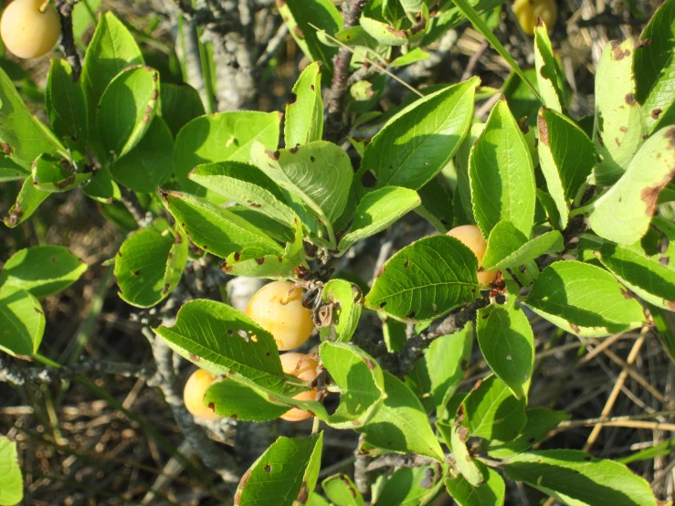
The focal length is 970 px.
Query: From the green leaf near [616, 113], how far is the yellow fruit near [281, 314], in cm? Answer in JSON.
Result: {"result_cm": 11}
Query: Pixel [429, 114] is how far from the camera, in cm? Answer in JSON.
Result: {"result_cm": 29}
Query: Depth of the green leaf near [616, 113] from the viewer, in cm? Answer in JSON.
Result: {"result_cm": 26}
Query: Find the depth of the yellow fruit near [281, 314]. (in cm) Answer in JSON.
Result: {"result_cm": 30}
